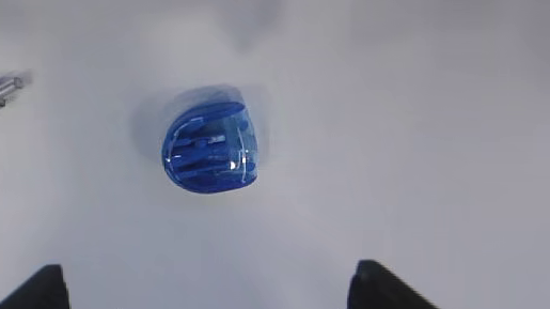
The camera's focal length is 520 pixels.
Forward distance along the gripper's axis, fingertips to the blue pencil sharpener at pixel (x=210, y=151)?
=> About 0.105 m.
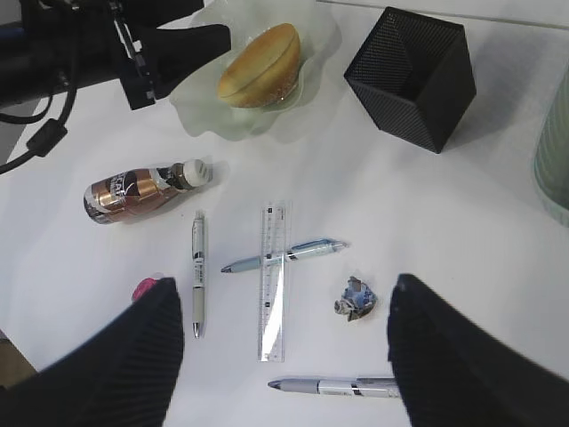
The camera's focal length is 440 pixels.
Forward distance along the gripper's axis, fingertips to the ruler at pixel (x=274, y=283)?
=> About 0.286 m.
